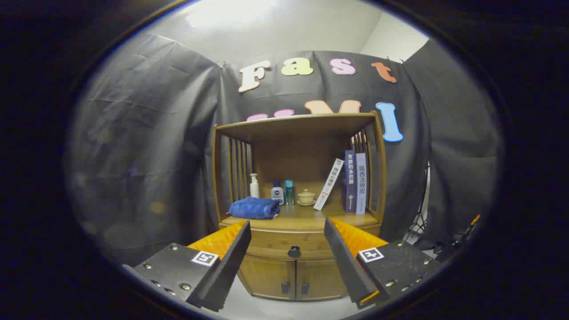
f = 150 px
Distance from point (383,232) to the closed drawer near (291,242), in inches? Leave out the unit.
29.7
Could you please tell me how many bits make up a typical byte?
Eight bits
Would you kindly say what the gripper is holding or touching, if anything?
Nothing, it's empty.
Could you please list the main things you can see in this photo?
There is a wooden cabinet with books, bottles, a small lidded pot and a blue cloth, with colourful letters on a dark backdrop above.
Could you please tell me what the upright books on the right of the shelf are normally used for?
They are normally used for reading.
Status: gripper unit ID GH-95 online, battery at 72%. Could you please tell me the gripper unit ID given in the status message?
GH-95
